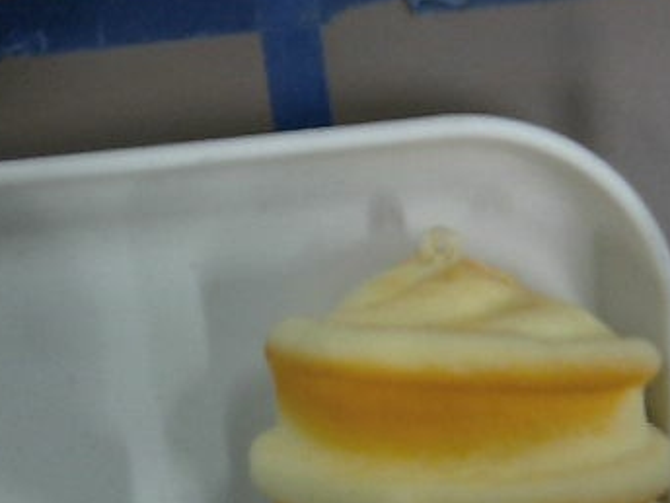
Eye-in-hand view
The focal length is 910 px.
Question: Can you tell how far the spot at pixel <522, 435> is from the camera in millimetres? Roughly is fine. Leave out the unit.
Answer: 120

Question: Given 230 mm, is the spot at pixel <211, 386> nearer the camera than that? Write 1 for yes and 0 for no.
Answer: 1

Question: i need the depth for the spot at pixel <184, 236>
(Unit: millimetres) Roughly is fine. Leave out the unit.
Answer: 155

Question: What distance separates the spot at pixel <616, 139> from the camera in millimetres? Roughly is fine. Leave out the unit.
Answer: 148

